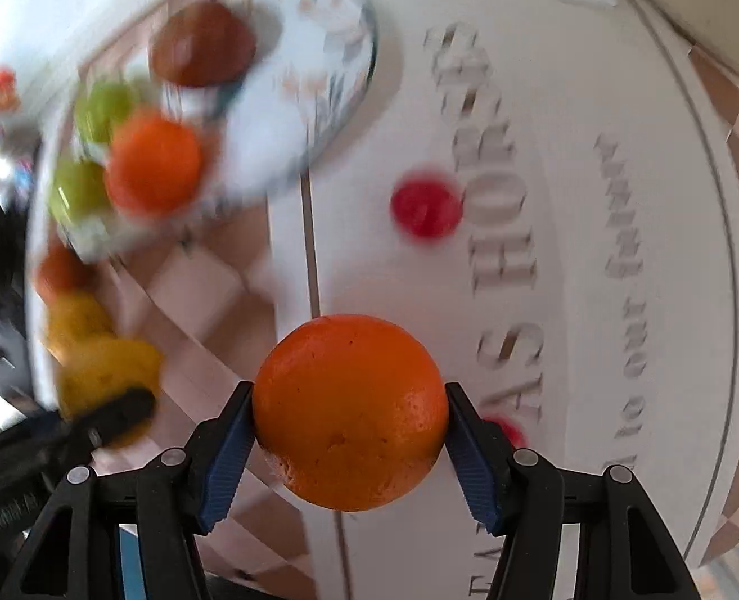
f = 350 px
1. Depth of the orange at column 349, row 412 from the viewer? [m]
0.083 m
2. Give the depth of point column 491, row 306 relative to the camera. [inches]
5.7 in
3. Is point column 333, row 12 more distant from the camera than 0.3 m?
Nope
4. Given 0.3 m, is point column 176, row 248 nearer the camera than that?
Yep
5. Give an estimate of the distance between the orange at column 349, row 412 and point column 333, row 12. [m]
0.200 m
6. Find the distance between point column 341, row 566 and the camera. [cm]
16.3 cm
